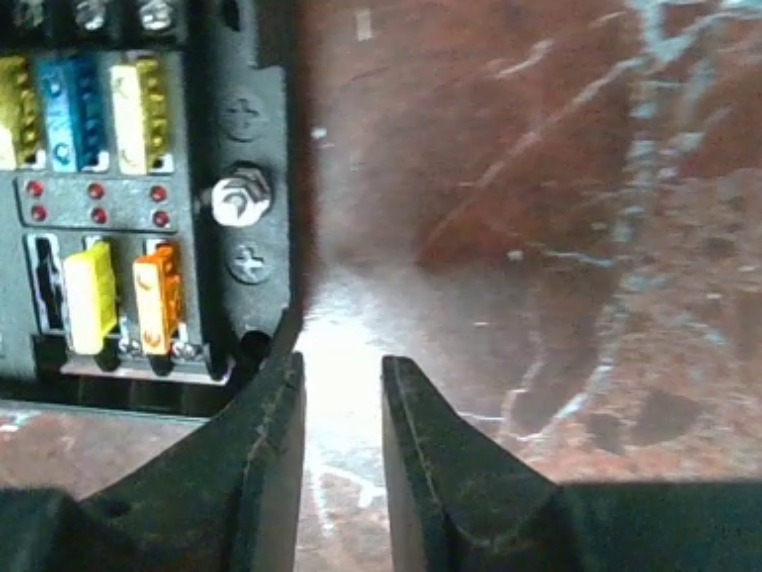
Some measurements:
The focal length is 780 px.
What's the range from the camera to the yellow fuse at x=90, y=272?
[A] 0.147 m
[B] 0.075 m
[A]
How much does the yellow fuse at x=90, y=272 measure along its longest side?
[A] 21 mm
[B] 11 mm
[A]
